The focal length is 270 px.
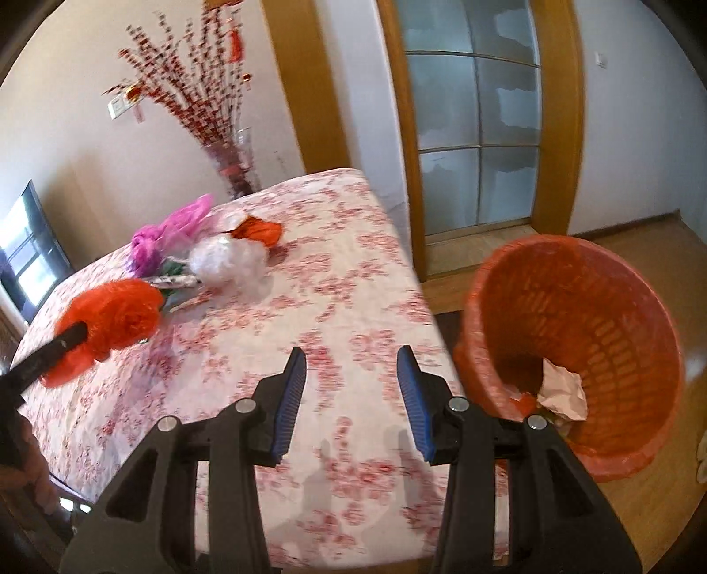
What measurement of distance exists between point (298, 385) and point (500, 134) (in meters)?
1.60

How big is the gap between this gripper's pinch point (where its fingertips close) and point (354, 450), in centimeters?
6.7

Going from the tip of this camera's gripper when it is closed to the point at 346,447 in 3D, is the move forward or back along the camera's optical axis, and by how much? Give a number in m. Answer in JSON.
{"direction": "forward", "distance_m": 0.021}

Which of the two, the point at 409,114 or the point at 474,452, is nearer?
the point at 474,452

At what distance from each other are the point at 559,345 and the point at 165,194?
4.232 ft

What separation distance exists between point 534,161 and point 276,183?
1.49 metres

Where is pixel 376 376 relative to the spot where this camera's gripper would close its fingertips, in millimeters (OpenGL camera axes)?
(16, -26, -57)

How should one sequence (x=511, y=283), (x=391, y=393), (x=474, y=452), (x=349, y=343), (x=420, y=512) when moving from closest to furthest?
1. (x=474, y=452)
2. (x=420, y=512)
3. (x=391, y=393)
4. (x=349, y=343)
5. (x=511, y=283)

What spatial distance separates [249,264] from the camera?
25.6 cm

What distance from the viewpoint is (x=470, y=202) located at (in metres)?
1.43

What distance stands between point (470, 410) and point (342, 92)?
97.3 centimetres

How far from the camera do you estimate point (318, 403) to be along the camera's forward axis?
0.18 m

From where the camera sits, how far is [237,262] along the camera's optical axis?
25.2 centimetres

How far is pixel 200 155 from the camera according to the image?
31.48 inches

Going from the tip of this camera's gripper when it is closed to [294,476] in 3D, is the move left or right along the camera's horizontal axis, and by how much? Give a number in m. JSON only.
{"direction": "left", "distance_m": 0.037}

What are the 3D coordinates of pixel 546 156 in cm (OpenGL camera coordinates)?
(114.5, 77.6, -114.7)

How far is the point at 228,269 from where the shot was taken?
0.25 m

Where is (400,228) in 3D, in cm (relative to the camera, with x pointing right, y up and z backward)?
(20.8, 25.7, -113.0)

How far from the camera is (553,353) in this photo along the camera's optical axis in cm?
34.7

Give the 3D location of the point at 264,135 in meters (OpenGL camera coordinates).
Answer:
(-0.299, 0.528, -0.798)

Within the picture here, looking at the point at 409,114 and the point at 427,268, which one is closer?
the point at 409,114

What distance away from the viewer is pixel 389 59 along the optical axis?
2.176 feet

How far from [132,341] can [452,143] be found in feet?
4.79

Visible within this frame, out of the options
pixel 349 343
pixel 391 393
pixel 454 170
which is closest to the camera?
pixel 391 393

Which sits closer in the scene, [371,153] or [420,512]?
[420,512]

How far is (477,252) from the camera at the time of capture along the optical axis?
56.47 inches

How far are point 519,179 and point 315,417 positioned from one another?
174.5 cm
